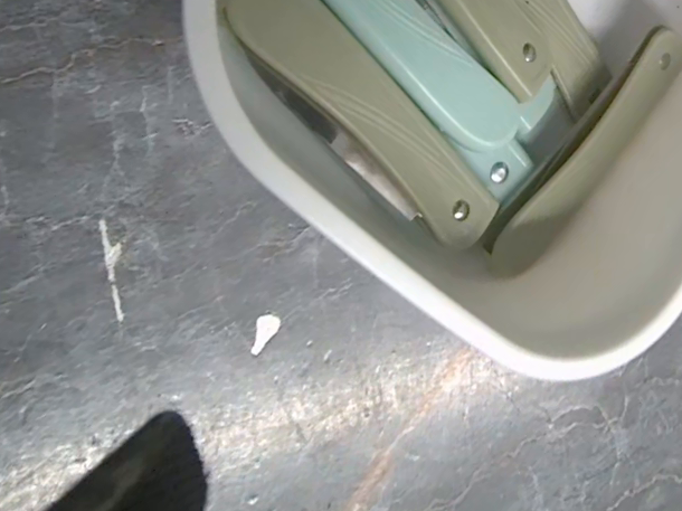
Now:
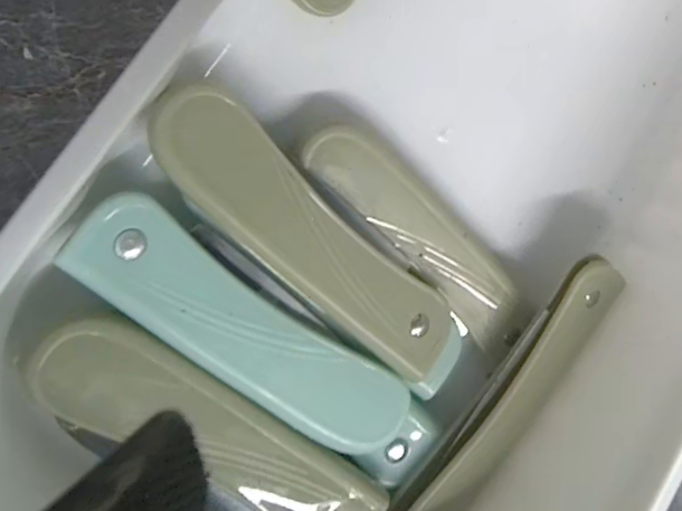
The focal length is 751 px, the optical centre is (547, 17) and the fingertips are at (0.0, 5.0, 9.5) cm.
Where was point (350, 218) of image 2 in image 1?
out of view
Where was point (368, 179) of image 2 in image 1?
out of view
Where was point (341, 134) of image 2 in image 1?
out of view
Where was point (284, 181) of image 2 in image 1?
out of view
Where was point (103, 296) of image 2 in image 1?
out of view
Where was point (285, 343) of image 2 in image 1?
[428, 35]
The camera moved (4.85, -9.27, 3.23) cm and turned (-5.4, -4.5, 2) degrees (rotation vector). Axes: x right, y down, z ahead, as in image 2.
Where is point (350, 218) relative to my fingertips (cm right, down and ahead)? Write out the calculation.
Same point in image 1: out of view, so can't triangulate
Estimated depth ≈ 20.8 cm
Right of the camera ≈ -5.5 cm
Down from the camera ≈ 5.2 cm
Offset = (right, down, depth) - fingertips = (-5.5, 5.2, 20.8) - (0.0, 5.0, 9.5) = (-5.5, 0.2, 11.3) cm
Would the fingertips close on that exact spot? no
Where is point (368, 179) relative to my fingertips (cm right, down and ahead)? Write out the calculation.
Same point in image 1: out of view, so can't triangulate
Estimated depth ≈ 21.0 cm
Right of the camera ≈ -5.0 cm
Down from the camera ≈ 4.2 cm
Offset = (right, down, depth) - fingertips = (-5.0, 4.2, 21.0) - (0.0, 5.0, 9.5) = (-5.0, -0.8, 11.5) cm
Would the fingertips close on that exact spot? no
